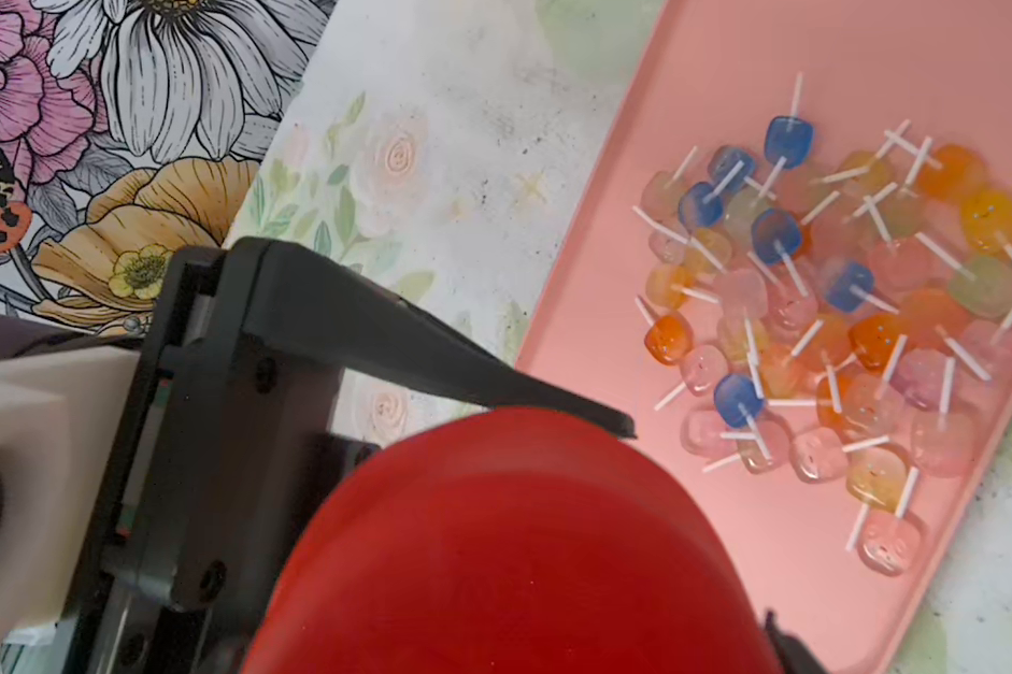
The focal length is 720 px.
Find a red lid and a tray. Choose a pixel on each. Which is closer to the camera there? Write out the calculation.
Red lid: pixel (506, 641), depth ≈ 7.8 cm
Tray: pixel (897, 5), depth ≈ 33.2 cm
Comparison: 7.8 < 33.2
Closer: red lid
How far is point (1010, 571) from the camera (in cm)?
26.6
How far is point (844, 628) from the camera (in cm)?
29.2
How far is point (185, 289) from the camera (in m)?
0.157
